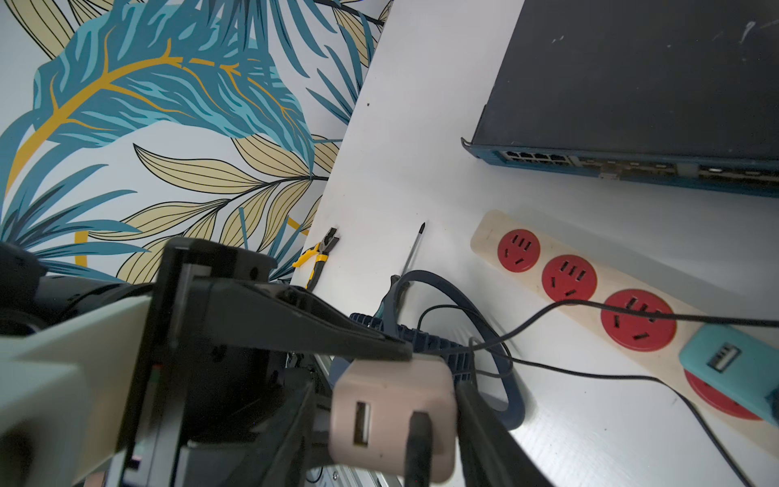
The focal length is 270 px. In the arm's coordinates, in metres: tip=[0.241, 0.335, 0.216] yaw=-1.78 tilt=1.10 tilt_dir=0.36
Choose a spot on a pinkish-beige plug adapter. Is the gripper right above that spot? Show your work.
Pinkish-beige plug adapter: pixel (379, 391)
Going straight down, the gripper lands at: (565, 376)
Error right in the image: about 0.006 m (measured parallel to the ground, though from here the point appears left of the landing spot)
Error up in the image: about 0.001 m
Image right, in the arm's axes = (cos(yaw), sin(yaw)) = (cos(-1.78), sin(-1.78)) = (-0.208, -0.978)
Image up, in the arm's axes = (-sin(yaw), cos(yaw)) = (0.978, -0.208)
Move = error right * image right + error up * image up = 0.006 * (-0.208, -0.978) + 0.001 * (0.978, -0.208) = (0.000, -0.006) m
New position = tip + move = (0.241, 0.335) + (0.000, -0.006) = (0.241, 0.329) m
Length of the move = sqrt(0.000^2 + (-0.006)^2) = 0.006 m
Lined up (within 0.02 m)? 0.006 < 0.02, so yes
